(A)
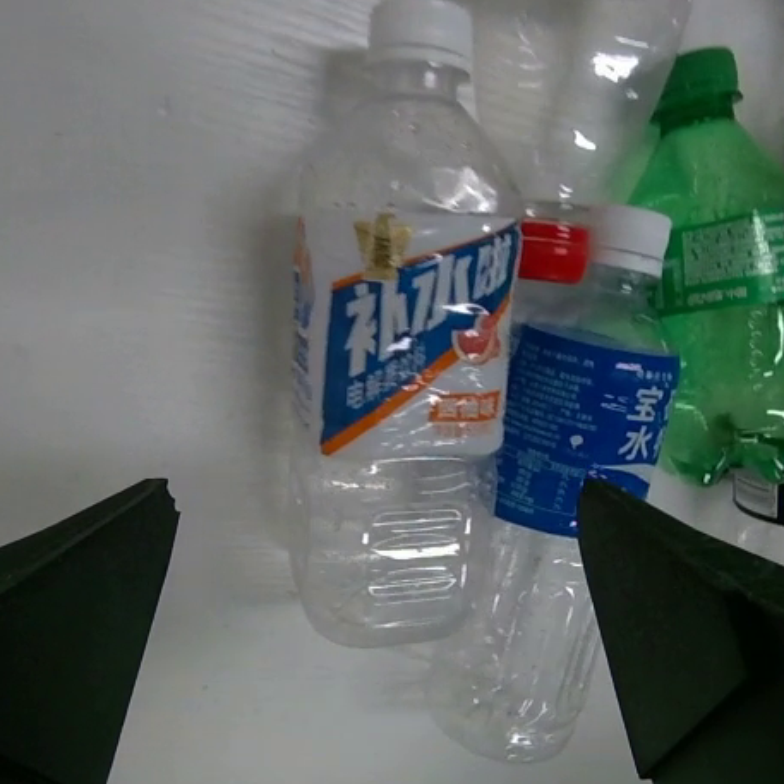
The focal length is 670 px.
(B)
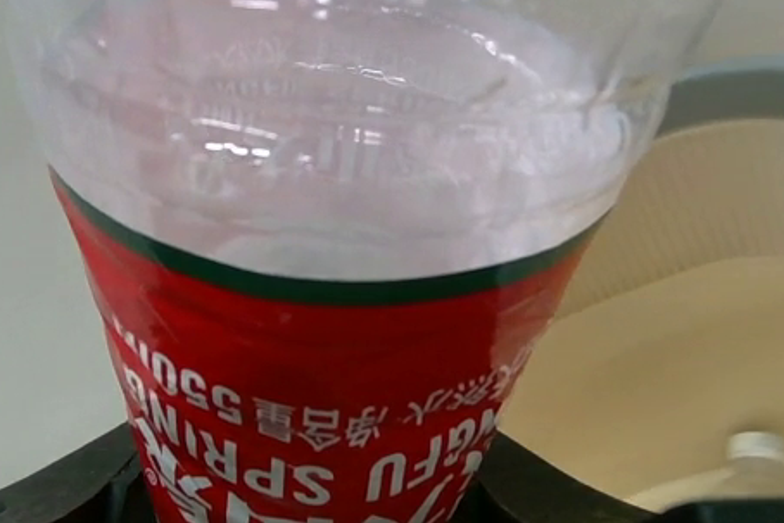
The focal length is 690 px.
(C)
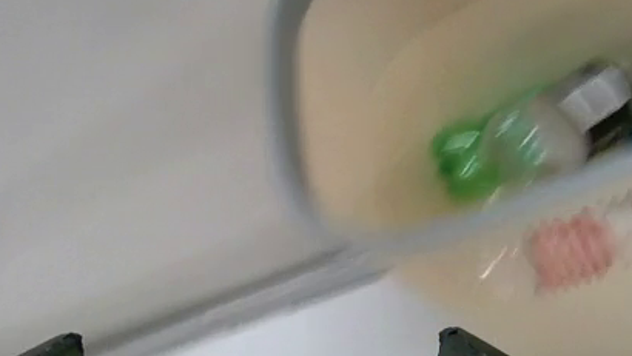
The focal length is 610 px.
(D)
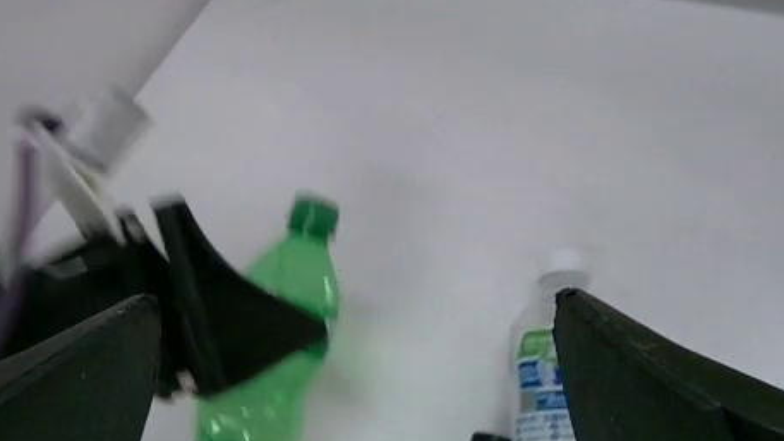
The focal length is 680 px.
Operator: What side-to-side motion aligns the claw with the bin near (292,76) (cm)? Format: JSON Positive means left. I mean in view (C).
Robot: {"left_cm": -1.2}
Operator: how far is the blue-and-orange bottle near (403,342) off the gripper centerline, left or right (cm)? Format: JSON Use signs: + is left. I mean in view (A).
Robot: {"left_cm": -0.7}
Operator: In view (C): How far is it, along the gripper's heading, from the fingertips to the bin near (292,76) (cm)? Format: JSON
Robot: {"estimate_cm": 22.3}
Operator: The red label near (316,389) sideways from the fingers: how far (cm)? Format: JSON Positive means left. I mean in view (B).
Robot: {"left_cm": -0.3}
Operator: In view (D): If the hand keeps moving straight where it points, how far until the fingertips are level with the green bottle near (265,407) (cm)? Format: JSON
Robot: {"estimate_cm": 7.7}
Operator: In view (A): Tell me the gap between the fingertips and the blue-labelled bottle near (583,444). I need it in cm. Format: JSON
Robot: {"estimate_cm": 10.2}
